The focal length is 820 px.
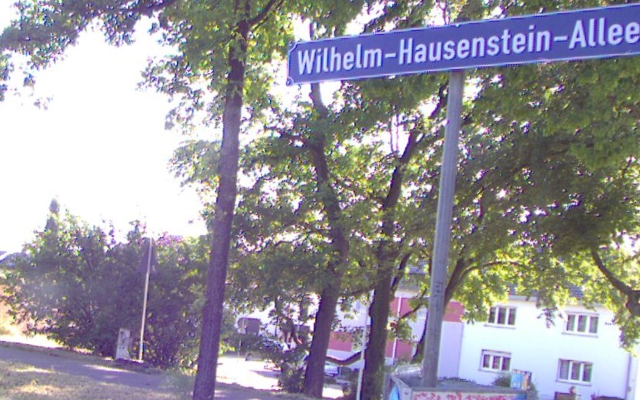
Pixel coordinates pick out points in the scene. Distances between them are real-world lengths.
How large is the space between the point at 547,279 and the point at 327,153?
22.5 ft

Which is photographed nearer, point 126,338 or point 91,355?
point 126,338

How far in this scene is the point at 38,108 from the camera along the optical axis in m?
11.6

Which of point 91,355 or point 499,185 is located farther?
point 91,355

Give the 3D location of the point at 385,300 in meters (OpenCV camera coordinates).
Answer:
(1.86, 2.91, 25.29)

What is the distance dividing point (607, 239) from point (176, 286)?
36.7ft

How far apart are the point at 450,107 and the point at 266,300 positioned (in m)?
19.3

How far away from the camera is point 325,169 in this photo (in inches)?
950

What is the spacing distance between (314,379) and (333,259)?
334cm

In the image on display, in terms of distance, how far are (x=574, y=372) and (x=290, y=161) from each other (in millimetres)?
30145

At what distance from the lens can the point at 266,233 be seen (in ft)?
90.0

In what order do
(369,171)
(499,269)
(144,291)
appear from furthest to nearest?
(369,171) > (499,269) > (144,291)

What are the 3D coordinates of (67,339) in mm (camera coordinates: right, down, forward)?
(-7106, 3762, 22268)

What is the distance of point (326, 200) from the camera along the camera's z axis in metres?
22.6

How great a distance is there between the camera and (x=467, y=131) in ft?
12.4

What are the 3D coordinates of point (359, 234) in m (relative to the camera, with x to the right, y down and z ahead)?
(0.95, 0.88, 22.40)

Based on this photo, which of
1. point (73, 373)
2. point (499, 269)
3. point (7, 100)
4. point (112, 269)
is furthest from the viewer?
point (499, 269)

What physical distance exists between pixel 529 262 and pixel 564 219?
13.6 ft

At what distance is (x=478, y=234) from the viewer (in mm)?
22365

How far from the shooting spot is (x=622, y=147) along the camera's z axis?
825 cm

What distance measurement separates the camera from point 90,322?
22.7m

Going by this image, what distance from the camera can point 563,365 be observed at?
5042 centimetres
